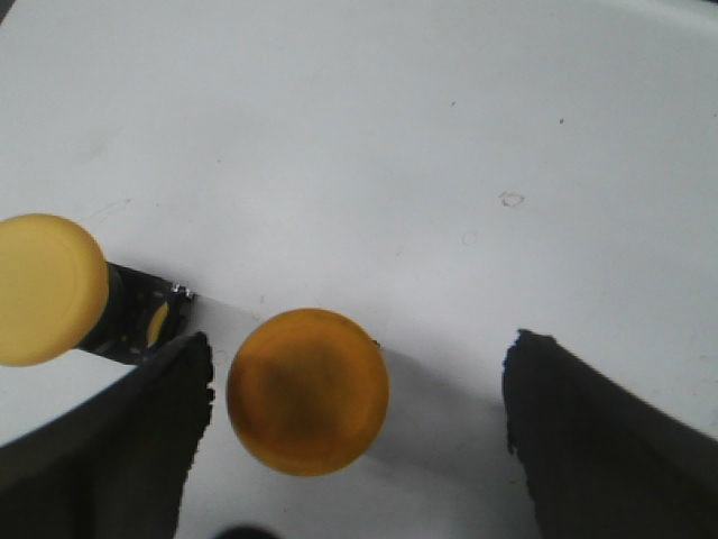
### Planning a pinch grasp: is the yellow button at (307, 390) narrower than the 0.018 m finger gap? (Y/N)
N

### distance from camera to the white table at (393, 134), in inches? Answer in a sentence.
The distance between the lens and the white table at (393, 134) is 9.0 in.

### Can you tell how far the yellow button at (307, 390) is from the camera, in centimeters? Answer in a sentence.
From the lens, the yellow button at (307, 390) is about 12.9 cm away.

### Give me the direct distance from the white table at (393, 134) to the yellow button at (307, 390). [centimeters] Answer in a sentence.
Taking depth into account, the white table at (393, 134) and the yellow button at (307, 390) are 13.0 cm apart.

